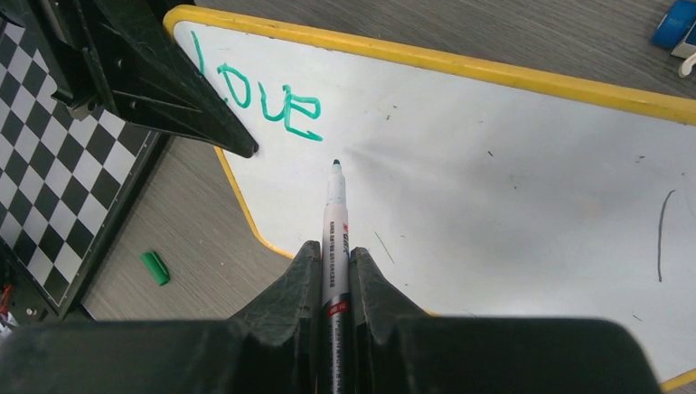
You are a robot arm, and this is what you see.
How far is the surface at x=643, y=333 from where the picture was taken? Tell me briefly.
The surface at x=643, y=333 has a depth from the camera of 20.0 cm.
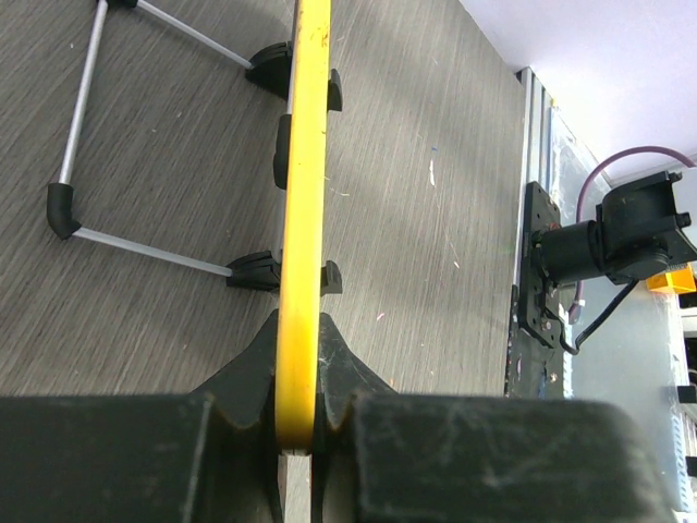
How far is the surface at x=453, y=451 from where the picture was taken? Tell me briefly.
The surface at x=453, y=451 has a depth from the camera of 3.3 cm.
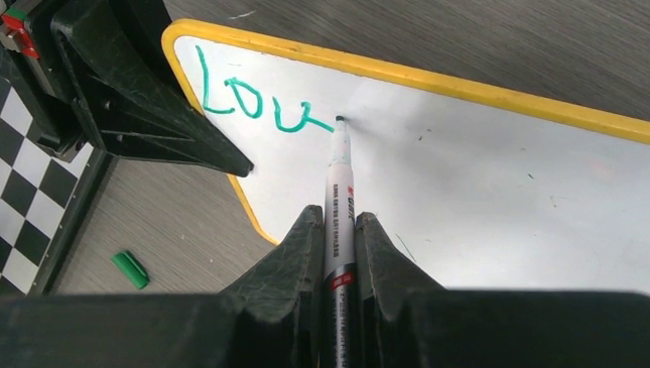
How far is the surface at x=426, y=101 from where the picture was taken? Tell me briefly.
The surface at x=426, y=101 has a depth from the camera of 15.7 cm.
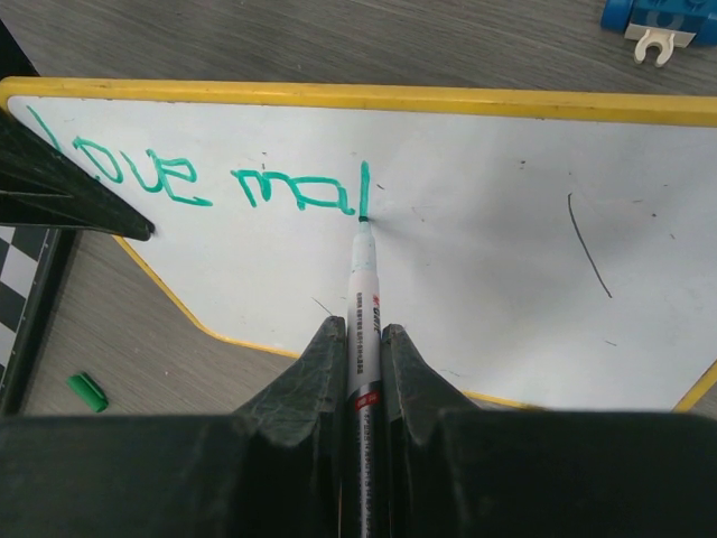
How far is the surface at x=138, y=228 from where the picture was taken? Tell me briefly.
The surface at x=138, y=228 has a depth from the camera of 24.1 cm.
